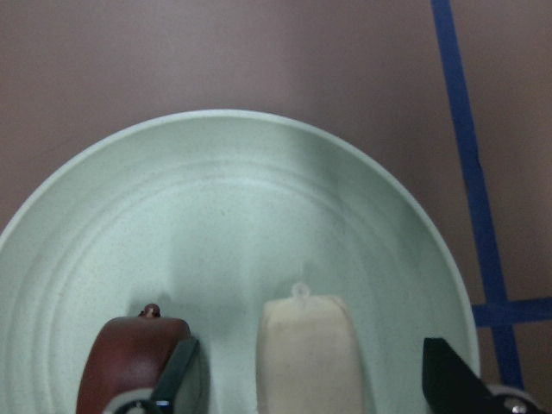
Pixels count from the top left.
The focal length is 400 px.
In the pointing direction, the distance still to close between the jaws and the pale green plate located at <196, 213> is 1 inch.
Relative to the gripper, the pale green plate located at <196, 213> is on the left.
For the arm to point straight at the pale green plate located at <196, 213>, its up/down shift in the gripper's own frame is 2 inches up.
